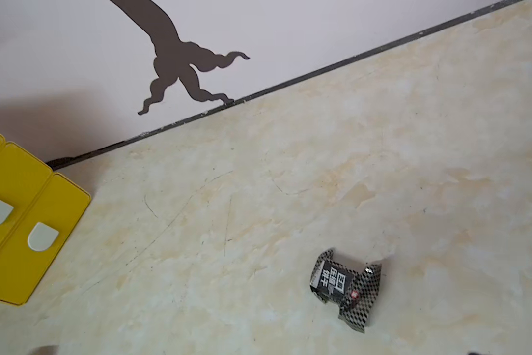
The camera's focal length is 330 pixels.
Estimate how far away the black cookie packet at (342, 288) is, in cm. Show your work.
True span ≈ 6.9 cm
Opposite edges: (311, 277), (374, 300)
Span in the image = √((374 - 311)² + (300 - 277)²) = 67 px
Depth = focal length × true span / span in the image = 330 × 6.9 / 67 = 34.0 cm
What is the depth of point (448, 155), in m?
0.390
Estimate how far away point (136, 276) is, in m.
0.463
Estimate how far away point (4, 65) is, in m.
0.583
